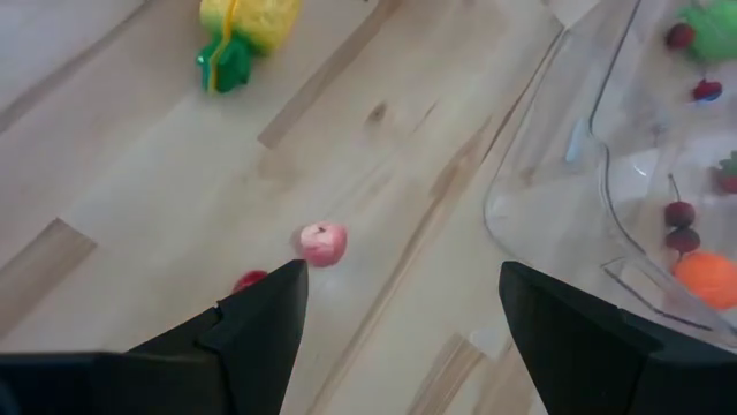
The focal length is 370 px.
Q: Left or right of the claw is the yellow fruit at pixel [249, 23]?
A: Left.
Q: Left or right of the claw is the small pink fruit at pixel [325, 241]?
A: Left.
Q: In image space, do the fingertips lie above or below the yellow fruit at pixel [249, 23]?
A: Below.
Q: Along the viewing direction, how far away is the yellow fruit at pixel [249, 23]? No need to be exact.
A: About 192 mm.
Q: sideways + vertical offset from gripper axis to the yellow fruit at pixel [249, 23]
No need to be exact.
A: 74 mm to the left; 81 mm up.
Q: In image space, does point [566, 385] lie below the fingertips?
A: Yes.
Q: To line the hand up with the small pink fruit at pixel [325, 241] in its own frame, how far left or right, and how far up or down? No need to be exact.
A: 36 mm to the left; 32 mm down.
